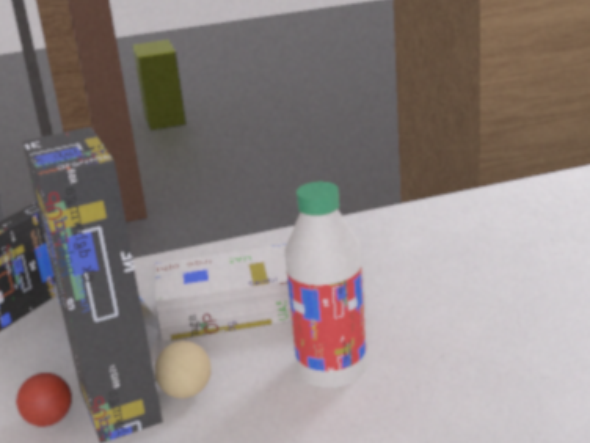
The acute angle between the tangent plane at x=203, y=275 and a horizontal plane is 0 degrees.
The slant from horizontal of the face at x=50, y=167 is 2 degrees.
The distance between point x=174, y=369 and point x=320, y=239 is 14.7 cm.
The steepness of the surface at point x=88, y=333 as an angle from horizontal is 90 degrees.
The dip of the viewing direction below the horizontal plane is 27 degrees.
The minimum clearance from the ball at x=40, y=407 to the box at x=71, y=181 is 0.8 cm.
